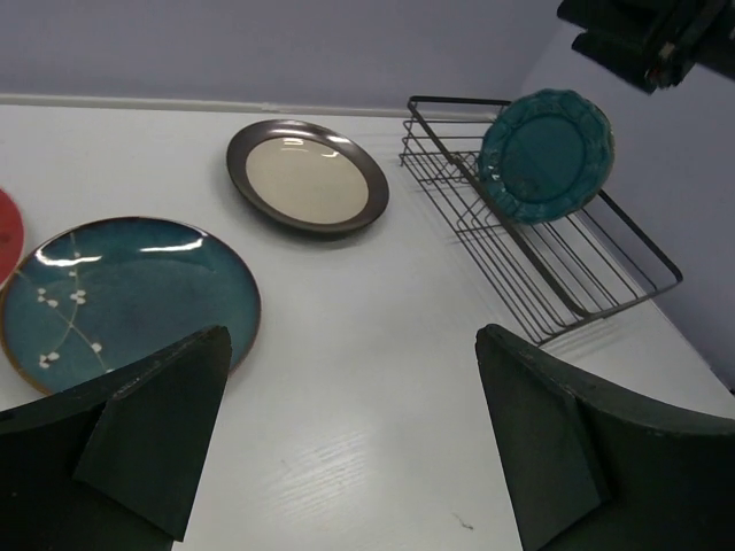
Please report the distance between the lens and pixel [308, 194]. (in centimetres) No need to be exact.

Pixel [308, 194] sits about 59 cm away.

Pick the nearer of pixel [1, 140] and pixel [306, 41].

Going with pixel [1, 140].

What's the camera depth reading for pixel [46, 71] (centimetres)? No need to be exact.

Looks like 56 cm.

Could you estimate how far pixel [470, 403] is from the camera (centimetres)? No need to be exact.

49 cm from the camera.

